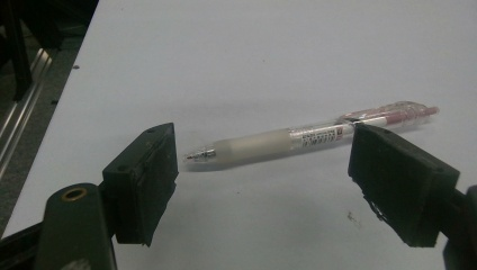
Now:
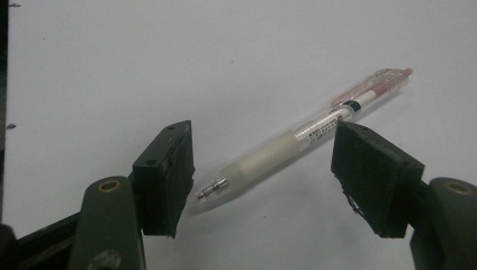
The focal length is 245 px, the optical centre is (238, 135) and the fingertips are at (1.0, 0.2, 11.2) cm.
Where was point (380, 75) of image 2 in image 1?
[400, 106]
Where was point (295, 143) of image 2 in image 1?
[287, 140]
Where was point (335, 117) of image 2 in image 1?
[335, 129]
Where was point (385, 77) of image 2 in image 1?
[404, 108]
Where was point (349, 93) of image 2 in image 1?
[361, 113]
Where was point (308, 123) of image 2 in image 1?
[308, 127]
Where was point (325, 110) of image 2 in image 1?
[329, 121]
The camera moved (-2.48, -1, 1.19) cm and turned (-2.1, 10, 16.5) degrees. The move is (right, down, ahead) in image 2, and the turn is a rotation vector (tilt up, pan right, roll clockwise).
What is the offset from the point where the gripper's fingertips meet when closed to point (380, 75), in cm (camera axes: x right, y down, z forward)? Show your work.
Match in image 1: (400, 106)
Lens distortion: small
Without the rotation = (400, 106) rotated by (2.1, -10, -16.5) degrees = (331, 64)
Parallax in x = 331 - 380 = -49 px
Pixels from centre = 331 - 238 = 93 px
Depth = (focal length * move right - pixels from centre * move ahead) / parallax = (245 * (-2.48) - 93 * 1.19) / (-49) = (-607.6 - 110.67) / (-49) = -718.27 / (-49) = 14.7 cm
Right of the camera = (x - centre x) * depth / focal length = (380 - 238) * 14.7 / 245 = 8.5 cm
Down from the camera = (y - centre y) * depth / focal length = (75 - 135) * 14.7 / 245 = -3.6 cm
Offset = (right, down, depth) - fingertips = (8.5, -3.6, 14.7) - (1.0, 0.2, 11.2) = (7.5, -3.8, 3.5) cm
If I closed now, would that point be between the fingertips? no
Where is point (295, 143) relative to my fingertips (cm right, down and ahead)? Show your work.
Match in image 1: (287, 140)
Lens distortion: small
Without the rotation = (287, 140) rotated by (2.1, -10, -16.5) degrees = (242, 123)
Parallax in x = 242 - 295 = -53 px
Pixels from centre = 242 - 238 = 4 px
Depth = (focal length * move right - pixels from centre * move ahead) / parallax = (245 * (-2.48) - 4 * 1.19) / (-53) = (-607.6 - 4.76) / (-53) = -612.36 / (-53) = 11.6 cm
Right of the camera = (x - centre x) * depth / focal length = (295 - 238) * 11.6 / 245 = 2.7 cm
Down from the camera = (y - centre y) * depth / focal length = (143 - 135) * 11.6 / 245 = 0.4 cm
Offset = (right, down, depth) - fingertips = (2.7, 0.4, 11.6) - (1.0, 0.2, 11.2) = (1.7, 0.2, 0.4) cm
If I closed now, would that point be between the fingertips? yes
